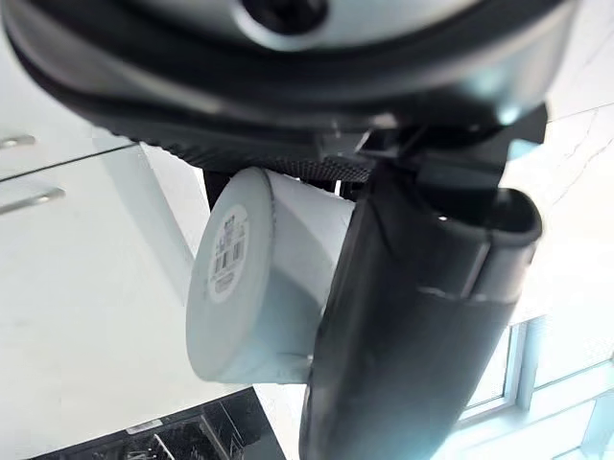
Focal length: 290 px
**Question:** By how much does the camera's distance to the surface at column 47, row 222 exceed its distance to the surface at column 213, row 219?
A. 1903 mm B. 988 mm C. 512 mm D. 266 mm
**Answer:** D.

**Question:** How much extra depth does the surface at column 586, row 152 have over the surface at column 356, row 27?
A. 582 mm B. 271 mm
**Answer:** A.

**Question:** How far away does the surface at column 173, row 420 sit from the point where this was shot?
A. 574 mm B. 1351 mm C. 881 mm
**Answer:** A.

